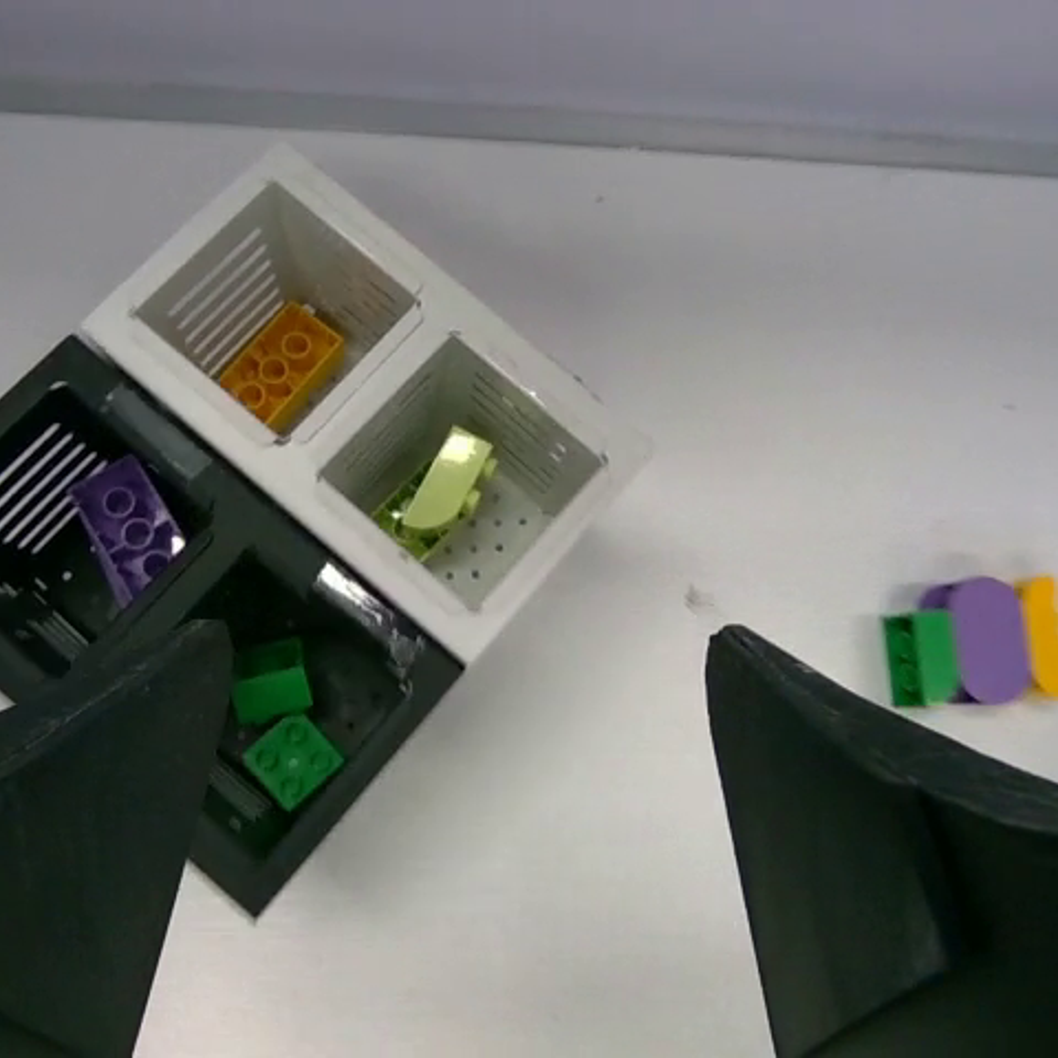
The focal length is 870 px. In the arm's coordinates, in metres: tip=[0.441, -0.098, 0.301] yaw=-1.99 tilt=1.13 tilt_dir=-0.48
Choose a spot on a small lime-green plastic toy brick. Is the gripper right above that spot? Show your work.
Small lime-green plastic toy brick: pixel (294, 759)
Where the gripper would land: (425, 697)
Gap right in the image: about -0.052 m
Gap up in the image: about -0.022 m
Image right, in the arm's axes = (cos(yaw), sin(yaw)) = (cos(-1.99), sin(-1.99)) = (-0.407, -0.913)
Image up, in the arm's axes = (-sin(yaw), cos(yaw)) = (0.913, -0.407)
Move = gap right * image right + gap up * image up = -0.052 * (-0.407, -0.913) + (-0.022) * (0.913, -0.407) = (0.001, 0.056) m
Goal = tip + move = (0.441, -0.098) + (0.001, 0.056) = (0.442, -0.042) m
Distance to move = sqrt(0.001^2 + 0.056^2) = 0.056 m
Lined up (within 0.02 m)? 0.056 >= 0.02, so no
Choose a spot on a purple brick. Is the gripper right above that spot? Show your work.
Purple brick: pixel (128, 519)
Where the gripper would land: (425, 697)
Gap right in the image: about -0.124 m
Gap up in the image: about 0.077 m
Image right, in the arm's axes = (cos(yaw), sin(yaw)) = (cos(-1.99), sin(-1.99)) = (-0.407, -0.913)
Image up, in the arm's axes = (-sin(yaw), cos(yaw)) = (0.913, -0.407)
Move = gap right * image right + gap up * image up = -0.124 * (-0.407, -0.913) + 0.077 * (0.913, -0.407) = (0.121, 0.082) m
Goal = tip + move = (0.441, -0.098) + (0.121, 0.082) = (0.562, -0.016) m
Distance to move = sqrt(0.121^2 + 0.082^2) = 0.146 m
Lined up (within 0.02 m)? 0.146 >= 0.02, so no
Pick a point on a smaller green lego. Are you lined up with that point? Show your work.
Smaller green lego: pixel (922, 651)
Where the gripper would land: (425, 697)
Gap right in the image: about 0.242 m
Gap up in the image: about 0.029 m
Image right, in the arm's axes = (cos(yaw), sin(yaw)) = (cos(-1.99), sin(-1.99)) = (-0.407, -0.913)
Image up, in the arm's axes = (-sin(yaw), cos(yaw)) = (0.913, -0.407)
Move = gap right * image right + gap up * image up = 0.242 * (-0.407, -0.913) + 0.029 * (0.913, -0.407) = (-0.072, -0.233) m
Goal = tip + move = (0.441, -0.098) + (-0.072, -0.233) = (0.369, -0.331) m
Distance to move = sqrt((-0.072)^2 + (-0.233)^2) = 0.244 m
Lined up (within 0.02 m)? 0.244 >= 0.02, so no
